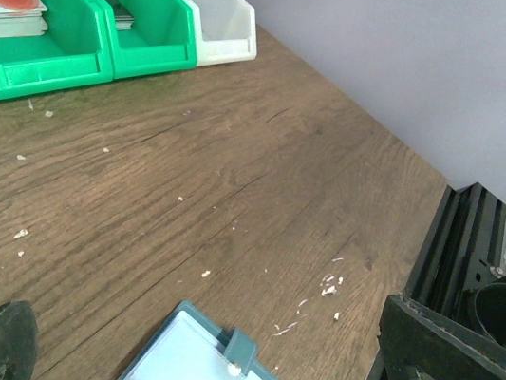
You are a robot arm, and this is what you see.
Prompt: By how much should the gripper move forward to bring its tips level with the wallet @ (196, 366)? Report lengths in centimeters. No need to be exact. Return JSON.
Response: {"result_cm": 10}

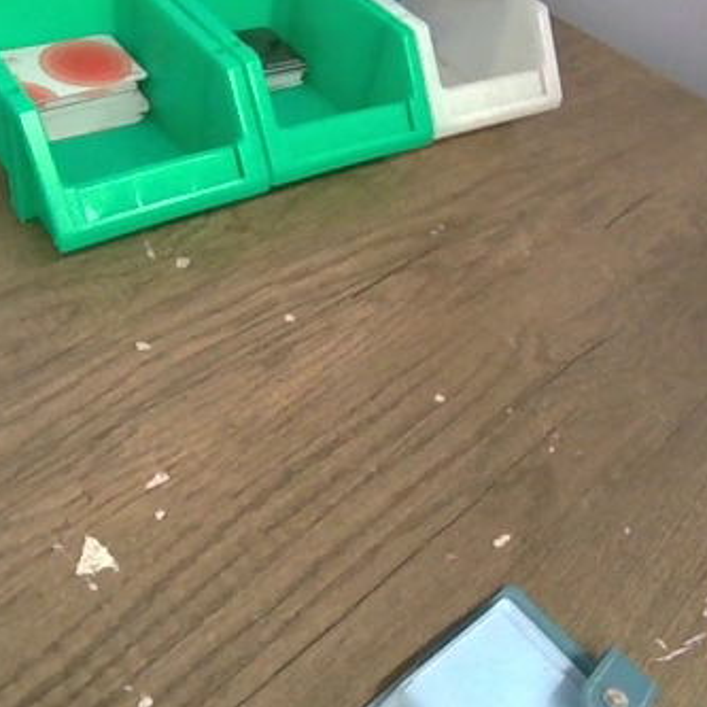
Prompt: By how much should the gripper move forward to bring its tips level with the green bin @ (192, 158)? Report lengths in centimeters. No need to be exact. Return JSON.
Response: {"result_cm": 35}

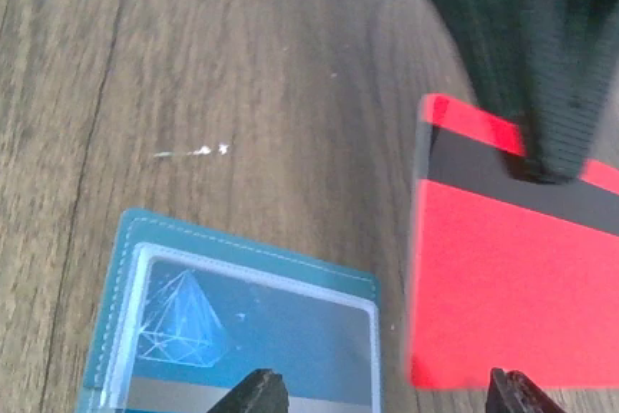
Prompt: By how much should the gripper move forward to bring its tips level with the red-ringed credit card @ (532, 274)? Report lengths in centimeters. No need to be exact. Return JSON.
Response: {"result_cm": 3}

